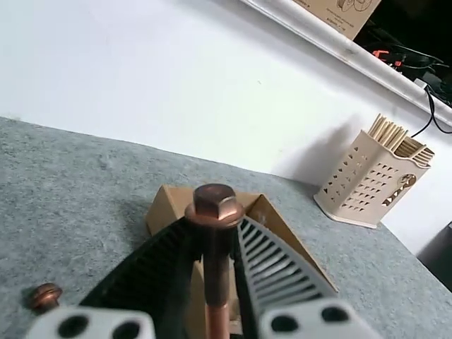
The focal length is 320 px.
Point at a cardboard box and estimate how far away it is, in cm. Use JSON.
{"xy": [346, 15], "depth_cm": 51.5}
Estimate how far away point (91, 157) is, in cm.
43.3
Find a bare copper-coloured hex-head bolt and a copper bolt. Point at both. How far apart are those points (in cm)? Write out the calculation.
Bare copper-coloured hex-head bolt: pixel (44, 298), depth ≈ 23.5 cm
Copper bolt: pixel (215, 210), depth ≈ 11.3 cm
Gap in the image plane ≈ 15.3 cm
Depth gap = 23.5 − 11.3 = 12.2 cm
Total distance = √(gap in the image plane² + depth gap²) = √(15.3² + 12.2²) = 19.6 cm
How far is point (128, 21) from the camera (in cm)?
41.4
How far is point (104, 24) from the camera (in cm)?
40.5
